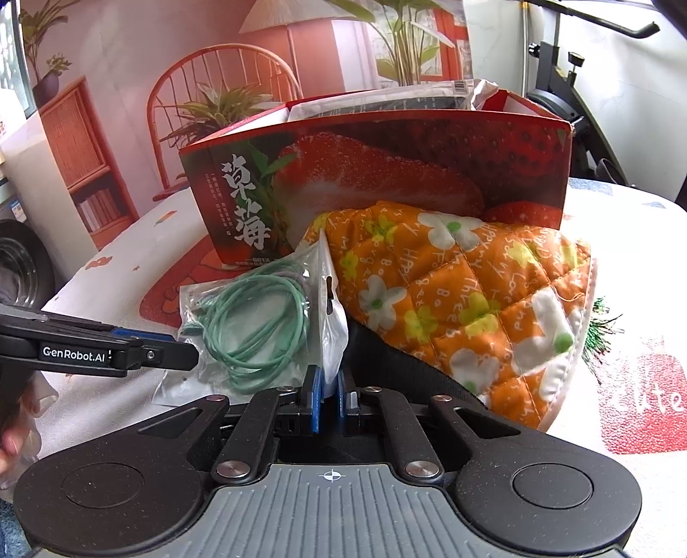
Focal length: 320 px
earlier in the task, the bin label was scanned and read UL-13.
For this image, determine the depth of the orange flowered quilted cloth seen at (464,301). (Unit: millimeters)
about 156 millimetres

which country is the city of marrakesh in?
marrakesh is in morocco.

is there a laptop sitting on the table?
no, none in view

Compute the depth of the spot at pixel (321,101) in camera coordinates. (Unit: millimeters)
about 361 millimetres

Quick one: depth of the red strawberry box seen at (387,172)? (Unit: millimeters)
about 200 millimetres

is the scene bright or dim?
bright and well lit

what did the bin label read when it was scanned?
the bin label read UL-13.

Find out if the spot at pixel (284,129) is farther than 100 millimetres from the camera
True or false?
true

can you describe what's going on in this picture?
a black gripper is reaching over a table with a patterned white cover, where there's a red box with strawberries on it, an orange quilted item with flowers and a clear bag holding a coiled green cord. another gripper-like tool comes in from the left with a hand near it. an exercise bike and a wall picture of a room with a chair and plants are behind the table.

